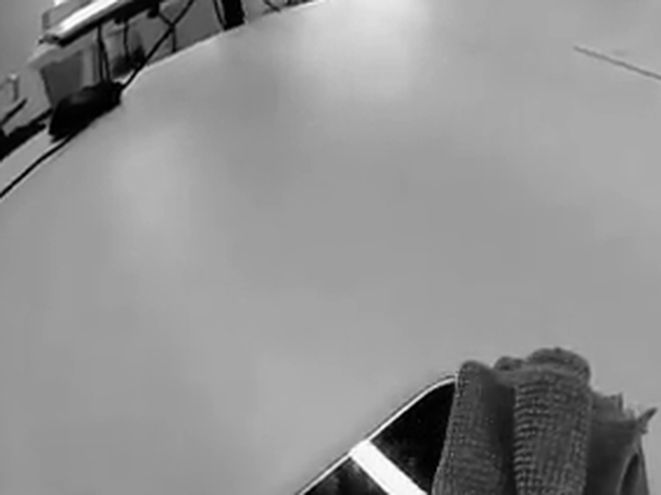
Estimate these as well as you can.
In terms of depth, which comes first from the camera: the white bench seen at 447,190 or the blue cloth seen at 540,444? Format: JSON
{"result": "blue cloth"}
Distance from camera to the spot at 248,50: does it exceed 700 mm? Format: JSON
{"result": false}
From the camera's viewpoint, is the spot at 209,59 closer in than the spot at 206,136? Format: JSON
{"result": false}
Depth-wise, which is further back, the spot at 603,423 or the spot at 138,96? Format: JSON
{"result": "spot at 138,96"}
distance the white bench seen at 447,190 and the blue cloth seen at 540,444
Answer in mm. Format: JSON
{"result_mm": 160}
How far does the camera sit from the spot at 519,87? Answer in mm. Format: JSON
{"result_mm": 329}
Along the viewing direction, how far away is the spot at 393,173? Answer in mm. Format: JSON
{"result_mm": 263}
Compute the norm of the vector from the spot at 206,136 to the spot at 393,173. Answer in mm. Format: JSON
{"result_mm": 172}
